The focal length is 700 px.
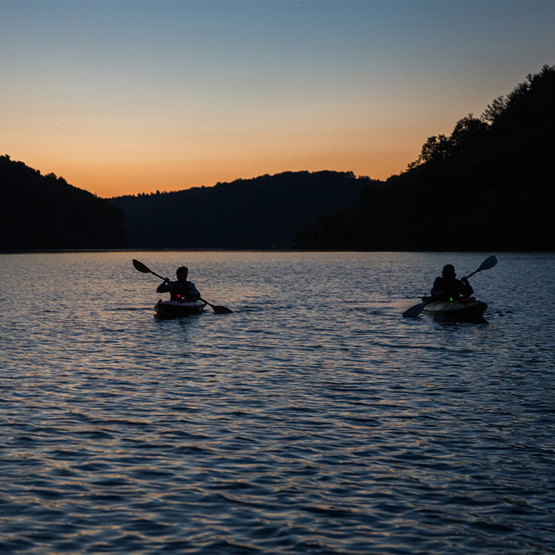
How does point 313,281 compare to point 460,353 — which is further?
point 313,281

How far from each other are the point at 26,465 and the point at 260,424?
10.1 feet

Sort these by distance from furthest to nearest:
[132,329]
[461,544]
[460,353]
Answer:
1. [132,329]
2. [460,353]
3. [461,544]

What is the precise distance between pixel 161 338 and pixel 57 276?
42.8m

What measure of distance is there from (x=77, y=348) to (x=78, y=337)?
228 cm

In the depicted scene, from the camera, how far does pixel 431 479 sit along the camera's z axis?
23.8ft

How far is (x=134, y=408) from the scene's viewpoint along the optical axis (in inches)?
408

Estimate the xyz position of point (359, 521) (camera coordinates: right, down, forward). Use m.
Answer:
(0.73, 2.15, 6.16)

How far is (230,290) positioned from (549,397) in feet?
101

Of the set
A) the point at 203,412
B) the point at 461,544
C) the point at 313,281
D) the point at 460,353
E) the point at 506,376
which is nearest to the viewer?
the point at 461,544

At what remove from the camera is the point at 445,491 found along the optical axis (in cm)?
688

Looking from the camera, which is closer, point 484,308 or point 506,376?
point 506,376

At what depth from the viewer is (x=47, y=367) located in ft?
45.6

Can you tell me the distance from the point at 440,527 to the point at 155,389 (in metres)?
6.70

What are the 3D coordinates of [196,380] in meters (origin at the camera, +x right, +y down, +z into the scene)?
(-1.47, 1.87, 12.65)

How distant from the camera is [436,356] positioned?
1542cm

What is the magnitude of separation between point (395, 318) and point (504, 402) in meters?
13.4

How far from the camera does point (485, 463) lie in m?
7.75

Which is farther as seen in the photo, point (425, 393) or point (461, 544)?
point (425, 393)

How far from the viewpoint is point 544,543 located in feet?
18.9

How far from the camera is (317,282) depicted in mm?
50031

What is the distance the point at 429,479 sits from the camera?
7.23 metres

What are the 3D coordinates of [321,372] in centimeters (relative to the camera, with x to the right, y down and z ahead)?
(85, 184, 1352)
